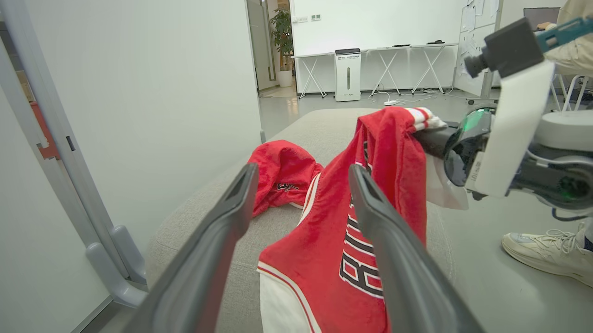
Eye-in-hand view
Estimate the distance from the camera to the spot at pixel 415,112. Give it in inches. Leave out the unit.
7.2
Tell me the distance from the camera to the spot at pixel 153,249. Give it in inches. Leave out the unit.
15.9
What's the length of the vector from the spot at pixel 45,193 to the spot at pixel 306,101? Give it in inches. Leave out the unit.
136.4
